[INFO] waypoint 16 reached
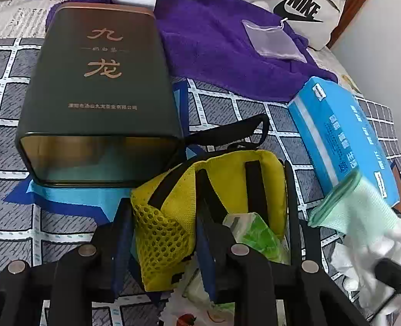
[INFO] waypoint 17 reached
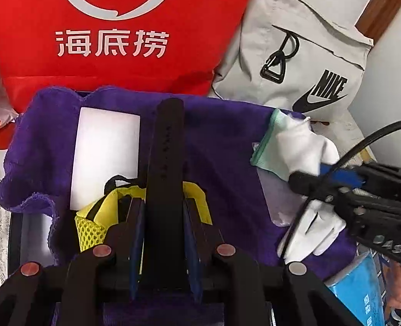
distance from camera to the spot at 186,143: 25 cm.
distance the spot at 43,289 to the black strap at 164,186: 8 cm.
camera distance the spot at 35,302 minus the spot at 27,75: -12 cm.
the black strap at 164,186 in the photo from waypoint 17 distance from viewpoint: 13 cm.
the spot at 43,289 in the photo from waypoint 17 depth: 6 cm.
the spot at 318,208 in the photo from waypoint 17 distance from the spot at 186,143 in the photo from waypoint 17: 15 cm.
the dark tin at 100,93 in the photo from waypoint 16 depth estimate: 10 cm.
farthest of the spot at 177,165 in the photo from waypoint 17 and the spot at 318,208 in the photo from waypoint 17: The spot at 318,208 in the photo from waypoint 17.
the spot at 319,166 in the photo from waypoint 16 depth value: 23 cm.
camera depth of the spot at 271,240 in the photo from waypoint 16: 12 cm.
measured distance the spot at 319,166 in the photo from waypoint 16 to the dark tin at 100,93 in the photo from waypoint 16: 22 cm.
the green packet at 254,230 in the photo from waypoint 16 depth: 11 cm.
